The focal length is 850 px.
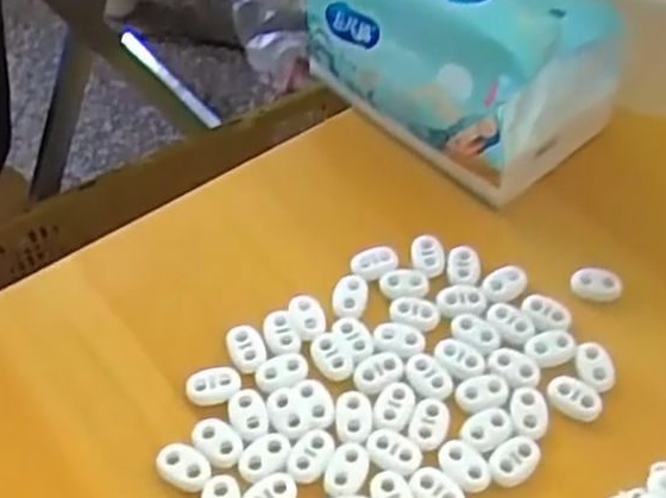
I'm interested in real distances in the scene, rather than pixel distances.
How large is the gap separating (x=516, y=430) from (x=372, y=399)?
5.9 cm

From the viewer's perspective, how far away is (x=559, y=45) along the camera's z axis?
0.380 metres

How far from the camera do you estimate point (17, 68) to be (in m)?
1.266

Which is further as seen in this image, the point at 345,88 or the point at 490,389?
the point at 345,88

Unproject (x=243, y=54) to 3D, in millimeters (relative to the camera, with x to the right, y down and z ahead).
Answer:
(-133, -289, 1257)

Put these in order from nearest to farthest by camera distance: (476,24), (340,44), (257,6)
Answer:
(476,24), (340,44), (257,6)

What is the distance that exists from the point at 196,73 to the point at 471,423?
39.80 inches

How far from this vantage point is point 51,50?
128.7cm

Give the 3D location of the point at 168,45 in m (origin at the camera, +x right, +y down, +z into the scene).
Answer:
(-0.248, -0.306, 1.275)

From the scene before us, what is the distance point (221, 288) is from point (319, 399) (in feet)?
0.236

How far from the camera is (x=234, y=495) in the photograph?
32.8 centimetres

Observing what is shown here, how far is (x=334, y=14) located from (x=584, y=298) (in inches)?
7.25

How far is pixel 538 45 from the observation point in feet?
1.242

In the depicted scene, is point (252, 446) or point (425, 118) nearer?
point (252, 446)

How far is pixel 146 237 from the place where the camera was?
406 mm

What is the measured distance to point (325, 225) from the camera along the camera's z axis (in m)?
0.407

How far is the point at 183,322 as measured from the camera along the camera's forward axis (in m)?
0.375

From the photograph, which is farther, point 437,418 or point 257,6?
point 257,6

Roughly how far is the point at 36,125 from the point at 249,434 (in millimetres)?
990

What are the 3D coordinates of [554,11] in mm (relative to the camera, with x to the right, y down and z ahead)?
(101, -108, 385)

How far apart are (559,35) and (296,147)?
14.4 centimetres

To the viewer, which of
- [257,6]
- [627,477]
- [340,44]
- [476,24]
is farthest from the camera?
[257,6]

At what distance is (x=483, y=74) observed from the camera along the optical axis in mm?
390
